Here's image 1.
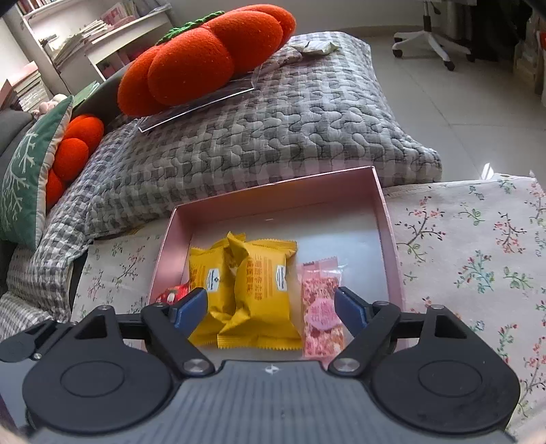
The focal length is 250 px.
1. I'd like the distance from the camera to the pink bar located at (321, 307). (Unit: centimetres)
20.3 cm
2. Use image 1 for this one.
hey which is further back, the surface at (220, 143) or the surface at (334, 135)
The surface at (220, 143)
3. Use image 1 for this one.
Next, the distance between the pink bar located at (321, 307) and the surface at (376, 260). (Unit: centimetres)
8.0 cm
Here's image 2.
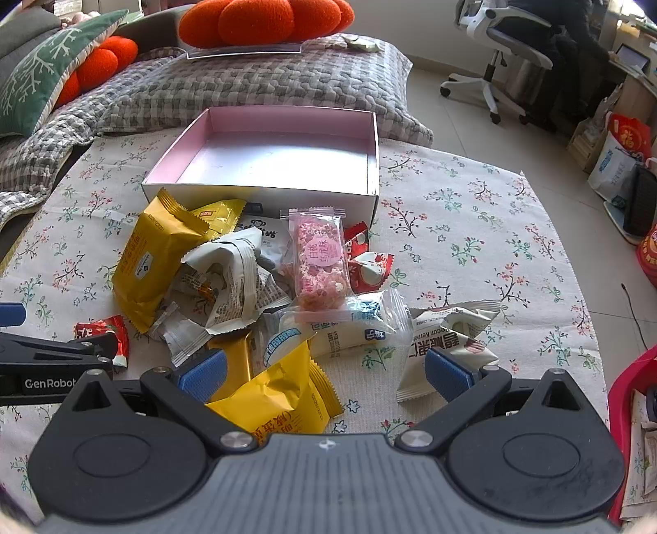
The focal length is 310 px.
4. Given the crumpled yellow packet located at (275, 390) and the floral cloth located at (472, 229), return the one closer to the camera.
The crumpled yellow packet
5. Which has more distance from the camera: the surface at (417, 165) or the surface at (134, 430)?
The surface at (417, 165)
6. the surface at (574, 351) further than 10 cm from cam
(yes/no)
Yes
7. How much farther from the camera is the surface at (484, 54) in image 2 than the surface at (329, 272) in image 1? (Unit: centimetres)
131.5 cm
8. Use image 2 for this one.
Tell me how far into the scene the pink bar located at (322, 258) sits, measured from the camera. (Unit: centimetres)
22.3 cm
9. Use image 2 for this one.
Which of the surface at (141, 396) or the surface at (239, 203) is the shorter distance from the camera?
The surface at (141, 396)
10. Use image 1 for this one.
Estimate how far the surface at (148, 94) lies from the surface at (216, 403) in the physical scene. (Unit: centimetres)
44.0 cm
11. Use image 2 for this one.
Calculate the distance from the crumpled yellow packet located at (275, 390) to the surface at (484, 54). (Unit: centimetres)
248.9 cm
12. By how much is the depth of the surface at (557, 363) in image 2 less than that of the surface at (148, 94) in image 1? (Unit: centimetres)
10.6 cm
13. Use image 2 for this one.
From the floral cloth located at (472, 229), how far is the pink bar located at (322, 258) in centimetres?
20.7 cm
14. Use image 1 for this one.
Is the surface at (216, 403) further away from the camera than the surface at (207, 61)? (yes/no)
No
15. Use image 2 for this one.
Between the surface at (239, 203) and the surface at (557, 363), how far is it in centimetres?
35.7 cm
